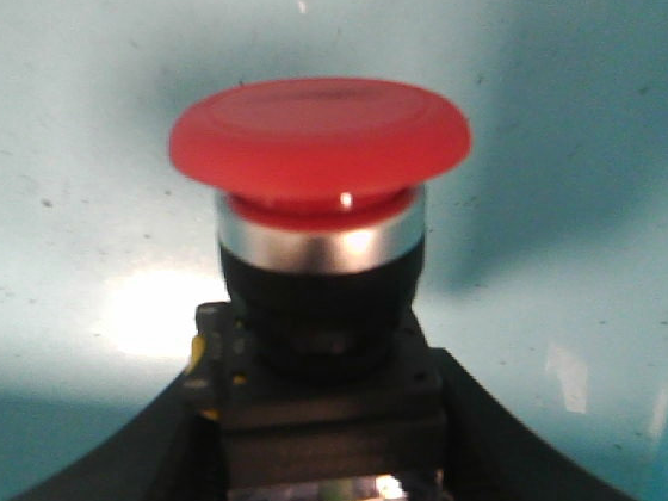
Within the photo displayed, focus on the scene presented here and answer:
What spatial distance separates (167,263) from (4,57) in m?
0.063

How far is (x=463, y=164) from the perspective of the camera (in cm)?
15.1

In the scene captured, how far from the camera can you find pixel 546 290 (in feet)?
0.530

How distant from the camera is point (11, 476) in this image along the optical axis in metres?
0.175

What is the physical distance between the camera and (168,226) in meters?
0.155

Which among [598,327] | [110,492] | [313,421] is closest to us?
[110,492]

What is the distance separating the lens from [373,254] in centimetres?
7.8

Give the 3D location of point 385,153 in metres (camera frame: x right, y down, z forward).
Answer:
(0.007, -0.012, 0.074)

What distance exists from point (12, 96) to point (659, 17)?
0.156m

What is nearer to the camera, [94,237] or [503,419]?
[503,419]

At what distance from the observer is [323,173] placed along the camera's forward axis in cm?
7.1

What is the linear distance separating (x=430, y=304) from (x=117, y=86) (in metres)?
0.099

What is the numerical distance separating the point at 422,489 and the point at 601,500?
33mm

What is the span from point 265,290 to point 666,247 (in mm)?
124

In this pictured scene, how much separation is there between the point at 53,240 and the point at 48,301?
0.057ft

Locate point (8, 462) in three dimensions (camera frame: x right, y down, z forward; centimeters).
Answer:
(-9.6, 6.2, 17.4)

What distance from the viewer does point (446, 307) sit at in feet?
0.534

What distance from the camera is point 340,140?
0.241 ft

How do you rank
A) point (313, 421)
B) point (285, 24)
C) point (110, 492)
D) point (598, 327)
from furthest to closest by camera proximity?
point (598, 327) > point (285, 24) > point (313, 421) > point (110, 492)

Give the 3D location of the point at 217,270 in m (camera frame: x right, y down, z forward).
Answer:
(-0.031, 0.005, 0.158)

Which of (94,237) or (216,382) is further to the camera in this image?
(94,237)

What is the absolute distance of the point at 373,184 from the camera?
7.3cm

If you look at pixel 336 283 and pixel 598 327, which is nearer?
pixel 336 283
